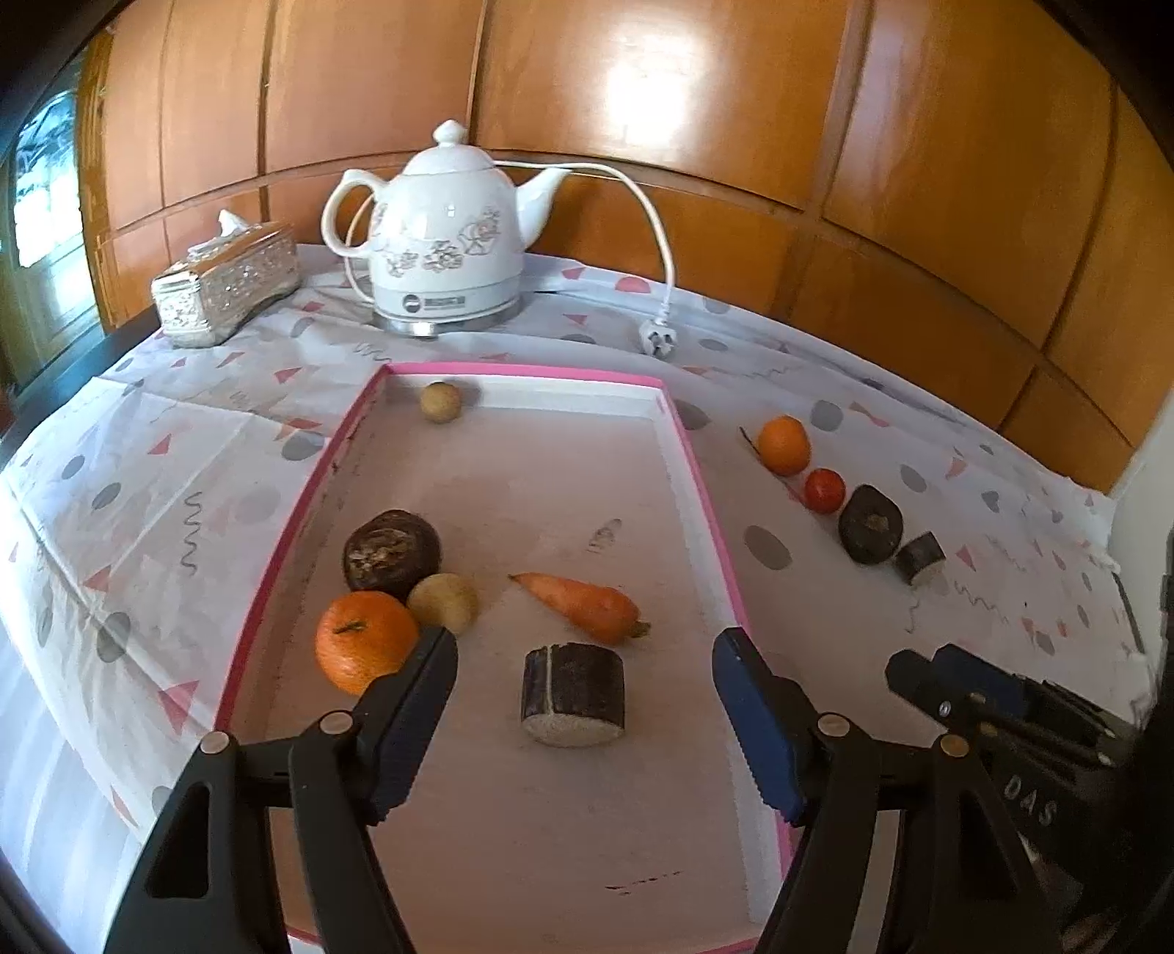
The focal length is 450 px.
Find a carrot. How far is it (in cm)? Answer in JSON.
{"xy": [580, 604], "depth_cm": 17.4}
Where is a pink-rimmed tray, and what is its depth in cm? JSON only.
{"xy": [694, 488], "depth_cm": 21.6}
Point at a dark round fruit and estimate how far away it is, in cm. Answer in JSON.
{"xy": [391, 552], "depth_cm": 16.8}
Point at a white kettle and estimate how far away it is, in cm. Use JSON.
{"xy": [441, 235], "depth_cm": 29.9}
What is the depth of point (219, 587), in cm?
16.6
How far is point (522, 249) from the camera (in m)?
0.36
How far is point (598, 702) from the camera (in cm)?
13.0
